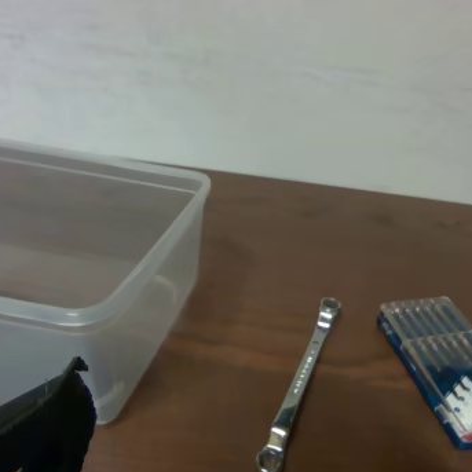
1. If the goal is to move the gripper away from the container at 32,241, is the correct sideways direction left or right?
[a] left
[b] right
b
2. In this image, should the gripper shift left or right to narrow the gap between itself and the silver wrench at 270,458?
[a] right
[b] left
b
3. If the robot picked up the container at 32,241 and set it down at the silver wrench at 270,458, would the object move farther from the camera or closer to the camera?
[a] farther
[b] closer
b
